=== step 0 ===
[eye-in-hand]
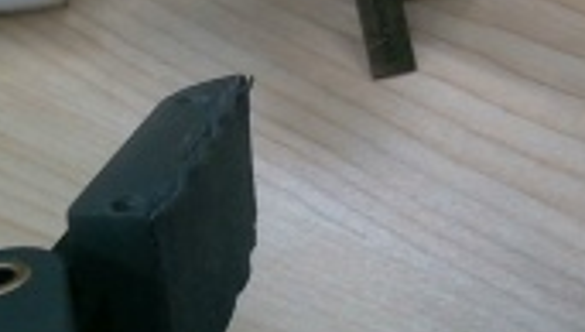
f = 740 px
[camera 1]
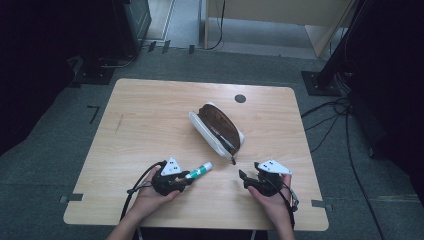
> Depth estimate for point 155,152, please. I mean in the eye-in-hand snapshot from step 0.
3.2 inches
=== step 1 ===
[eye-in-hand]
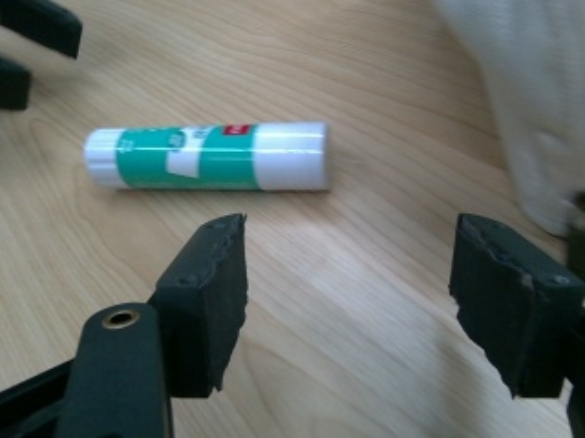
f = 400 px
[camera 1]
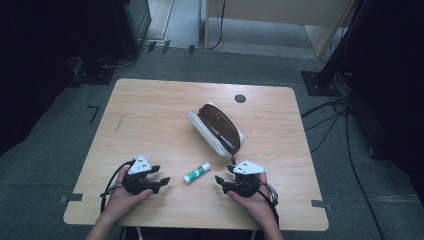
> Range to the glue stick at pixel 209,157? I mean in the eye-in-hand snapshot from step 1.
5.9 inches
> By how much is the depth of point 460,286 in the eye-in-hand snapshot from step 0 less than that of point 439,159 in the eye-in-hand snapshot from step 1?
1.0 inches
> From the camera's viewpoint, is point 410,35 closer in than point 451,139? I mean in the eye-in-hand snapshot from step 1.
no
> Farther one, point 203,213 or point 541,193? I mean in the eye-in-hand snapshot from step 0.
point 541,193
